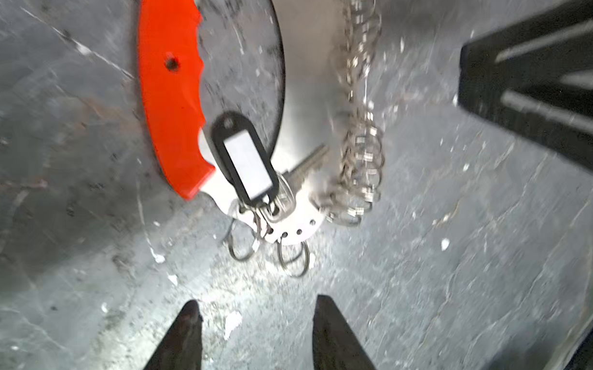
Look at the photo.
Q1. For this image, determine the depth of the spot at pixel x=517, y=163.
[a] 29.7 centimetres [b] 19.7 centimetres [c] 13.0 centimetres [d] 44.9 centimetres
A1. [a] 29.7 centimetres

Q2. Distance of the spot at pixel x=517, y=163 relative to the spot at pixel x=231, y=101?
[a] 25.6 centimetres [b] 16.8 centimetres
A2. [a] 25.6 centimetres

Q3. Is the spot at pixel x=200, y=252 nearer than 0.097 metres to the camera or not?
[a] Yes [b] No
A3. [b] No

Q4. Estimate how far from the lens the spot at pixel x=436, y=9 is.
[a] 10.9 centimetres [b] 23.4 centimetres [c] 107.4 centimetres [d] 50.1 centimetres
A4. [b] 23.4 centimetres

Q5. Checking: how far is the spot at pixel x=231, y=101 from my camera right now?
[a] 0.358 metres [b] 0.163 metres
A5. [b] 0.163 metres

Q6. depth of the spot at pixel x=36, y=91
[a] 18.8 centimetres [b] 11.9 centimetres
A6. [b] 11.9 centimetres

